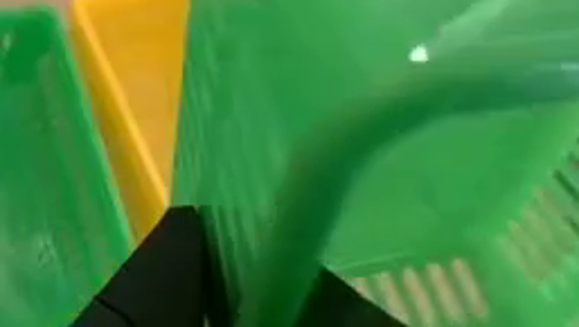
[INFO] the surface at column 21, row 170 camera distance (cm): 35
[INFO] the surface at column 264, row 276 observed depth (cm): 7
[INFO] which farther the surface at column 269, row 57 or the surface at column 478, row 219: surface at column 478, row 219
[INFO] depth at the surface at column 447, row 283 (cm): 19
